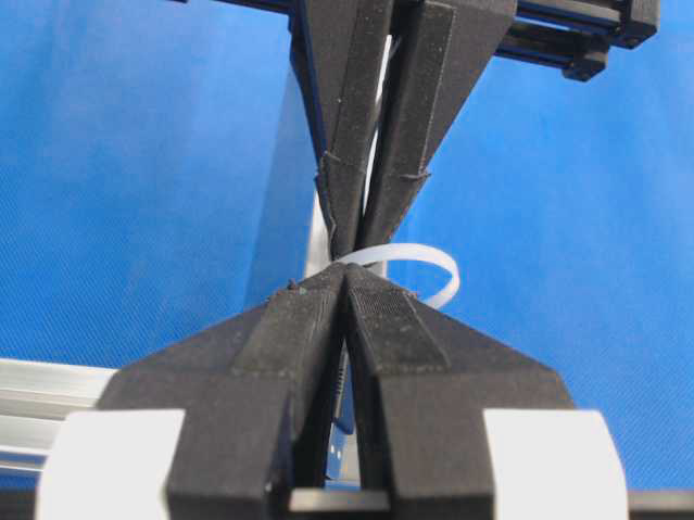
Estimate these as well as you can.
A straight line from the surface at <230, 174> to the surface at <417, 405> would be 24 cm long.
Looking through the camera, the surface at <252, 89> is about 33 cm away.
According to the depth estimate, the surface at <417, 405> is 7 cm from the camera.
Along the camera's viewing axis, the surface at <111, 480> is 6 cm out.
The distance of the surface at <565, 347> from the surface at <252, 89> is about 18 cm.
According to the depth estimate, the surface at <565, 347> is 26 cm from the camera.
